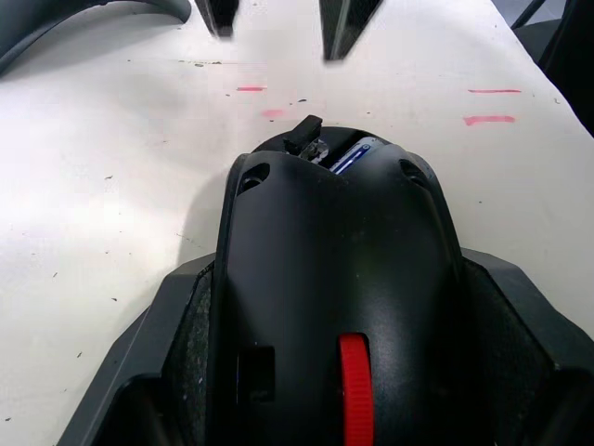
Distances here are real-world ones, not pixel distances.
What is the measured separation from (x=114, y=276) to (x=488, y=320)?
0.101 metres

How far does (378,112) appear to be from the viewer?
0.532 ft

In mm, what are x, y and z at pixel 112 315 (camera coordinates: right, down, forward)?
(-53, 26, 103)

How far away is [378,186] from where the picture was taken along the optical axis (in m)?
0.101

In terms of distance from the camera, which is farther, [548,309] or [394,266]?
[394,266]

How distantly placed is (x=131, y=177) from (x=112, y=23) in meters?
0.127

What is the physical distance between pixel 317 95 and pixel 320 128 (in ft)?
0.175

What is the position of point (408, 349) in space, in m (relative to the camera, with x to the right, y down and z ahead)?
(0.024, 0.027, 0.078)

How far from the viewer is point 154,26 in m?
0.206

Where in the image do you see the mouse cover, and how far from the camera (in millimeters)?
(35, 17), 174 millimeters

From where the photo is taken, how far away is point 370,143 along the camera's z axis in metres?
0.110

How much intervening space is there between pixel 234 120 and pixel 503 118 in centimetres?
11.9

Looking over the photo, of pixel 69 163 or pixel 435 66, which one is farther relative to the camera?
pixel 435 66

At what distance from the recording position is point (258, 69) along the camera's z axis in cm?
18.1

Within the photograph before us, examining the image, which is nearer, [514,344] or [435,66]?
[514,344]

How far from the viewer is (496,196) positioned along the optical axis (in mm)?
134

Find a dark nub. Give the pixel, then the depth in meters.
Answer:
[303,134], 0.120 meters

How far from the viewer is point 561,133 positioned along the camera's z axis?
6.19 inches

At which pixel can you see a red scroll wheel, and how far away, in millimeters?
(355, 391), 71 millimeters

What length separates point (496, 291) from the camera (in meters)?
0.069
